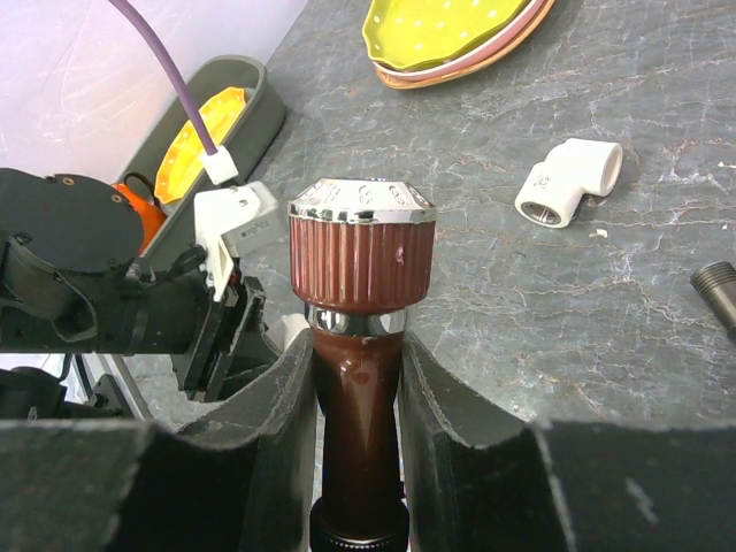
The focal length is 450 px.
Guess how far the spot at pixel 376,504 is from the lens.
Around 10.9 cm.

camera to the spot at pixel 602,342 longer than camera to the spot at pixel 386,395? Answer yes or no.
Yes.

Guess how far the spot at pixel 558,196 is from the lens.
Around 28.2 cm.

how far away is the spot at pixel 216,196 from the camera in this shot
Around 27.6 cm.

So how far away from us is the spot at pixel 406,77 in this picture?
Around 42.1 cm.

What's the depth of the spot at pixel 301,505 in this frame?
Around 9.0 cm.

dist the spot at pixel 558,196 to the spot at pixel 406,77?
Around 21.1 cm.

